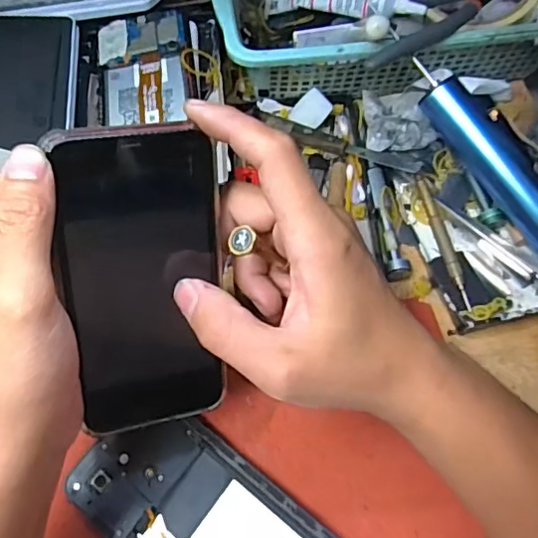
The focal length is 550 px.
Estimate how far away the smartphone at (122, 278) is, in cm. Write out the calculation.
Opposite edges: (122, 126), (153, 424)
True size across the view ≈ 14.3 cm
Size in the image = √((153 - 122)² + (424 - 126)²) = 300 px
Distance = focal length × true size / size in the image = 550 × 14.3 / 300 = 26.2 cm
